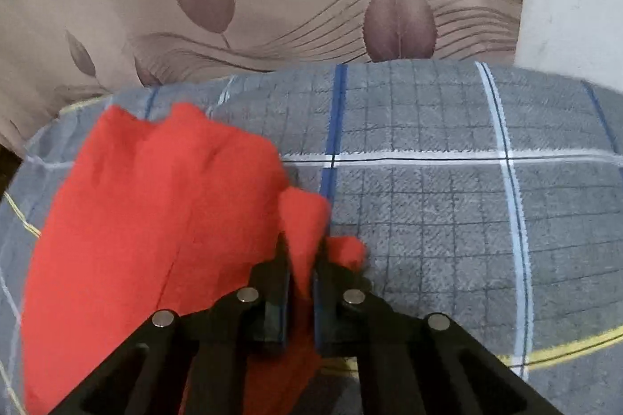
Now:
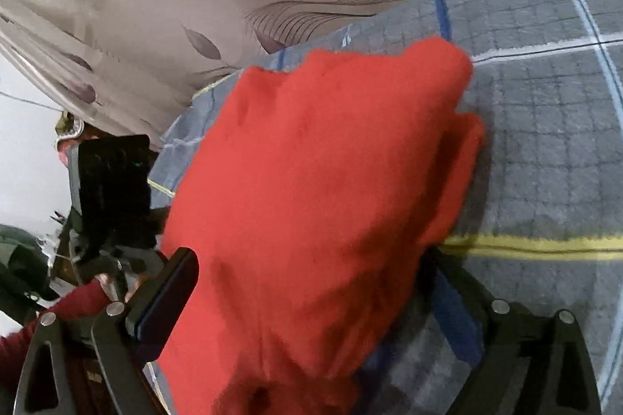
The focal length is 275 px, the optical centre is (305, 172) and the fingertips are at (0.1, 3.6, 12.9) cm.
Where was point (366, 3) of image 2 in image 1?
[257, 57]
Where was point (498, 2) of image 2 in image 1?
[406, 94]
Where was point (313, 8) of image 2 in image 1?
[200, 49]
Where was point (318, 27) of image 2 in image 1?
[200, 69]
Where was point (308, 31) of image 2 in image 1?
[188, 71]
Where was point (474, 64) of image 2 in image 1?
[361, 164]
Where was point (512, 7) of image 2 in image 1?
[420, 103]
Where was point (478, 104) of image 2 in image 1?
[359, 215]
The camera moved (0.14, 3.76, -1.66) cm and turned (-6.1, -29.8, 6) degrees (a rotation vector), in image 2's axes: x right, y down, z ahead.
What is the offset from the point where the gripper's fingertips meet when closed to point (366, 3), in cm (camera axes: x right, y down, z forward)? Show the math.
Same point in image 1: (257, 57)
Lens distortion: too large to triangulate
Depth by eye ~ 22.2 cm
Right of the camera ~ 5.8 cm
Down from the camera ~ -16.1 cm
From the fingertips = (right, down, depth) - fingertips = (5.8, -16.1, 22.2) - (0.1, 3.6, 12.9) = (5.7, -19.7, 9.3) cm
Is that point where the fingertips would close? no
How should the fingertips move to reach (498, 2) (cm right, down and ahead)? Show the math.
Same point in image 1: (406, 94)
Lens distortion: too large to triangulate
Depth by eye ~ 12.2 cm
Right of the camera ~ 12.8 cm
Down from the camera ~ -11.3 cm
From the fingertips = (right, down, depth) - fingertips = (12.8, -11.3, 12.2) - (0.1, 3.6, 12.9) = (12.7, -14.9, -0.7) cm
Is that point where the fingertips would close? no
